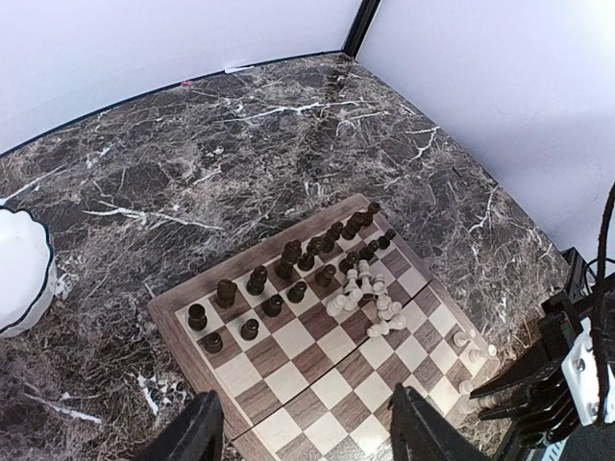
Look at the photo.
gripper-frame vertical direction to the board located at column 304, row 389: down
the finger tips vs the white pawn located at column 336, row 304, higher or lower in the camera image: lower
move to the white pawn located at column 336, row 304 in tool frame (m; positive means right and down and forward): (0.032, 0.099, 0.188)
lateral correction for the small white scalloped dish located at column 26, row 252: left
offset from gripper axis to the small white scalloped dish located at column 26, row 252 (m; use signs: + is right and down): (-0.299, 0.043)
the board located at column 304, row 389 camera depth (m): 0.268
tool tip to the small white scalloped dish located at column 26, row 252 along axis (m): 0.176
